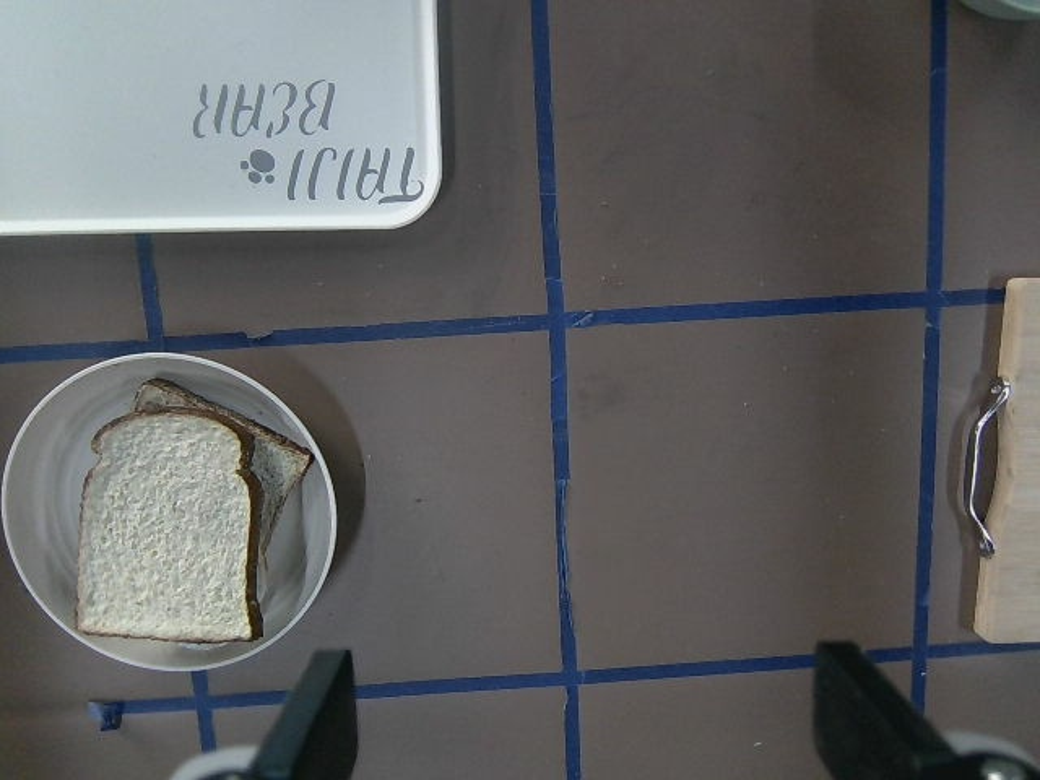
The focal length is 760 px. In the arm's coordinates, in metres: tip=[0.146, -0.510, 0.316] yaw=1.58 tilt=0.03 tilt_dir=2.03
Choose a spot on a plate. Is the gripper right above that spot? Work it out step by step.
Plate: pixel (52, 455)
Going straight down, the gripper lands at: (528, 433)
Gap right in the image ≈ -0.290 m
Gap up in the image ≈ -0.005 m
Image right, in the arm's axes = (cos(yaw), sin(yaw)) = (cos(1.58), sin(1.58)) = (-0.009, 1.000)
Image up, in the arm's axes = (-sin(yaw), cos(yaw)) = (-1.000, -0.009)
Move = gap right · image right + gap up · image up = -0.290 · (-0.009, 1.000) + (-0.005) · (-1.000, -0.009) = (0.008, -0.290) m
Target = tip + move = (0.146, -0.510) + (0.008, -0.290) = (0.154, -0.800) m
Distance to move = √(0.008² + (-0.290)²) = 0.290 m
Lined up (within 0.02 m)? 0.290 ≥ 0.02, so no
